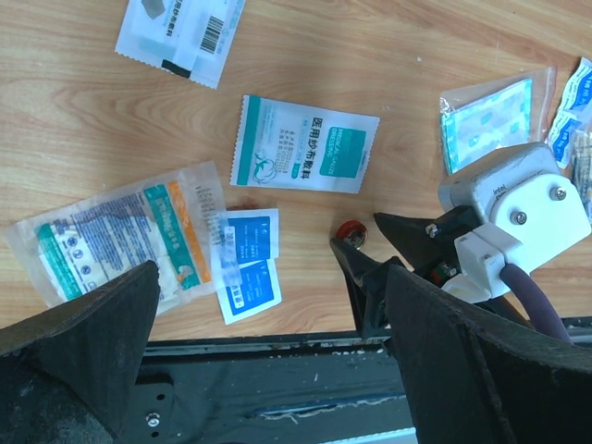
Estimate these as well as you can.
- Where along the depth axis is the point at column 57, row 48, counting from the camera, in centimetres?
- approximately 20.3 cm
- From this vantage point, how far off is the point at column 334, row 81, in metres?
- approximately 0.274 m
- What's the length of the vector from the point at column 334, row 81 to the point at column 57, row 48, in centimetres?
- approximately 16.7 cm
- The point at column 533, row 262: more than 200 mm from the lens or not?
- nope
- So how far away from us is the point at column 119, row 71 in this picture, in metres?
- approximately 0.219 m
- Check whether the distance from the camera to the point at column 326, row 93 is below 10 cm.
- nope
